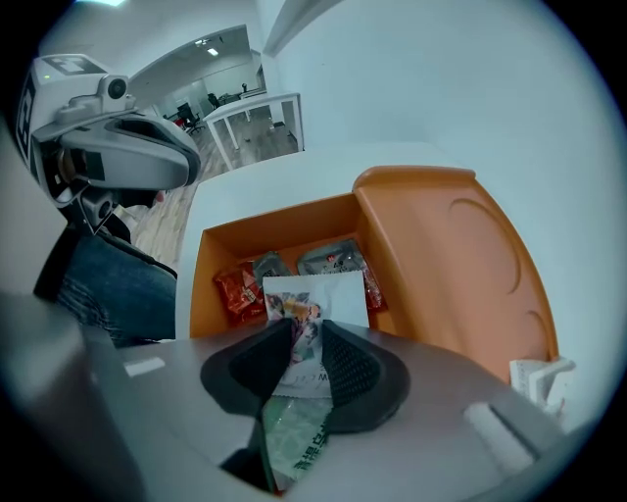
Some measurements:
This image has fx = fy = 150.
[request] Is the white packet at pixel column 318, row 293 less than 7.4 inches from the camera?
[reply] Yes
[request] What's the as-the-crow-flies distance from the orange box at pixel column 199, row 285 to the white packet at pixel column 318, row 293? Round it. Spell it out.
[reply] Three inches
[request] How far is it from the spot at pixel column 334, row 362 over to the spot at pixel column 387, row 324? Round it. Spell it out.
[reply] Two inches
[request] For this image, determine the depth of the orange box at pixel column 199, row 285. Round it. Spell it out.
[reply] Three inches
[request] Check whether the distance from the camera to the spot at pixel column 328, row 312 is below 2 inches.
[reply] No
